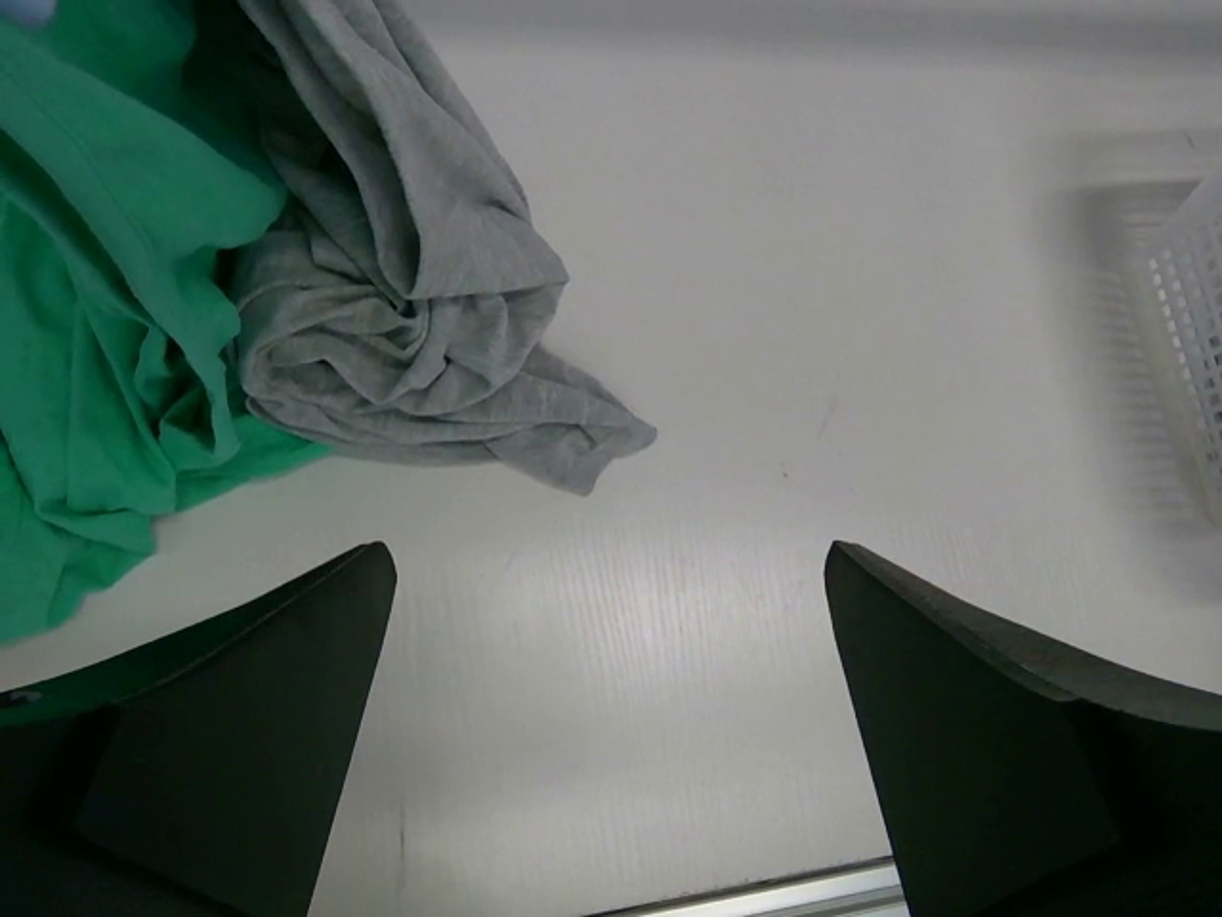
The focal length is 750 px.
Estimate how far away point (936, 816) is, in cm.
10.0
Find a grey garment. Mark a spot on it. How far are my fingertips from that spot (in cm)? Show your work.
Where the fingertips would meet: pixel (606, 556), depth: about 14.9 cm
Grey garment: pixel (396, 297), depth: about 30.8 cm
Forward = object depth - fingertip depth = 30.8 - 14.9 = 15.9 cm
Right of the fingertips: about -8.9 cm
Down from the fingertips: about -8.9 cm
Total distance = sqrt(forward^2 + right^2 + down^2) = sqrt(15.9^2 + (-8.9)^2 + (-8.9)^2) = 20.3 cm
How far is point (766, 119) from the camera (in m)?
0.464
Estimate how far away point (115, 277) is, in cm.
18.5
